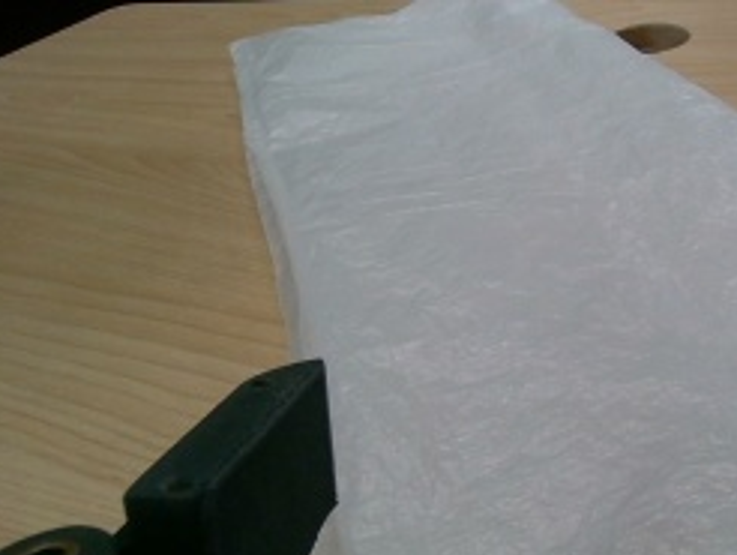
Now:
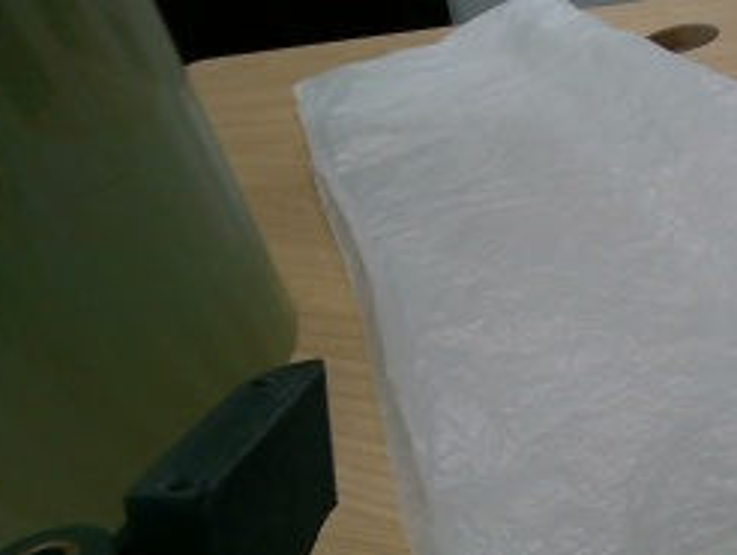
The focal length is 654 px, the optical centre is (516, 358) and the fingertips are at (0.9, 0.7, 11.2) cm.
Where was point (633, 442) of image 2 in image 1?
[579, 496]
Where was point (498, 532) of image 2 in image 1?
out of view
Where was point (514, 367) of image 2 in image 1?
[452, 397]
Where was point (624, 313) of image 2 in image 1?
[577, 343]
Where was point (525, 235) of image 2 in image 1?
[474, 243]
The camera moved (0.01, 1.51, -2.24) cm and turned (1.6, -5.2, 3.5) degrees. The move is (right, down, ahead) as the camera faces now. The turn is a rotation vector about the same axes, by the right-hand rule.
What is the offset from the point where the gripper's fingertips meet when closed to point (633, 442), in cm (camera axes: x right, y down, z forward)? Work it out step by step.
Same point in image 1: (579, 496)
Lens distortion: small
With the camera's turn undone = (579, 496) rotated by (-1.6, 5.2, -3.5) degrees = (649, 511)
Disparity in y = 511 - 442 = 69 px
Pixels from centre = 511 - 358 = 153 px
Depth = (focal length * move down - pixels from centre * move ahead) / disparity = (654 * 1.51 - 153 * (-2.24)) / 69 = (987.54 - (-342.72)) / 69 = 1330.26 / 69 = 19.3 cm
Right of the camera = (x - centre x) * depth / focal length = (633 - 516) * 19.3 / 654 = 3.5 cm
Down from the camera = (y - centre y) * depth / focal length = (442 - 358) * 19.3 / 654 = 2.5 cm
Offset = (right, down, depth) - fingertips = (3.5, 2.5, 19.3) - (0.9, 0.7, 11.2) = (2.6, 1.8, 8.1) cm
Between the fingers? no
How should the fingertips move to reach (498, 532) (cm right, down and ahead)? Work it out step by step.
Same point in image 1: out of view, so can't triangulate
Depth ≈ 17.7 cm
Right of the camera = (x - centre x) * depth / focal length = (498 - 516) * 17.7 / 654 = -0.5 cm
Down from the camera = (y - centre y) * depth / focal length = (532 - 358) * 17.7 / 654 = 4.7 cm
Offset = (right, down, depth) - fingertips = (-0.5, 4.7, 17.7) - (0.9, 0.7, 11.2) = (-1.4, 4.0, 6.5) cm
Between the fingers? no
